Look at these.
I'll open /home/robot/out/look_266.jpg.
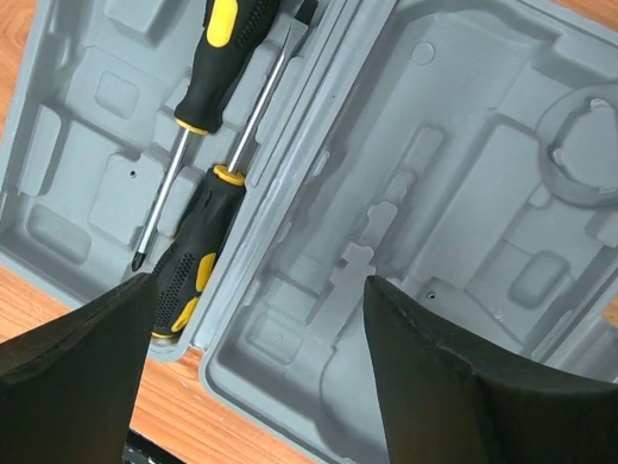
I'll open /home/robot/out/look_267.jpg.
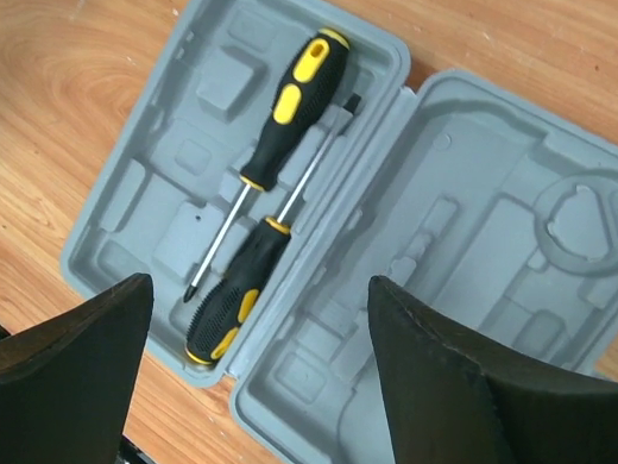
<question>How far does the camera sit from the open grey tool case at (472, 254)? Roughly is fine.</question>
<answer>22cm</answer>
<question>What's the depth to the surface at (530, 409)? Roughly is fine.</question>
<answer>6cm</answer>
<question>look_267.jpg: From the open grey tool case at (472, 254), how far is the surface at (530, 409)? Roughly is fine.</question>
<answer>17cm</answer>
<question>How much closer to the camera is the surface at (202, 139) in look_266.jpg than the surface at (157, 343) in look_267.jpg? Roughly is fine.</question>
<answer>5cm</answer>
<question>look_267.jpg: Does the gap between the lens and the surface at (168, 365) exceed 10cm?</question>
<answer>yep</answer>
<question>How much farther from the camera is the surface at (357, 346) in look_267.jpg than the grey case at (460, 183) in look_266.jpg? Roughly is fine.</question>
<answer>5cm</answer>
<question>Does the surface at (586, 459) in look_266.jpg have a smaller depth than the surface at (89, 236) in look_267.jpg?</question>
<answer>yep</answer>
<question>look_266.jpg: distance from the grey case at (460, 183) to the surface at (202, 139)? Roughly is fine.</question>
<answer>11cm</answer>
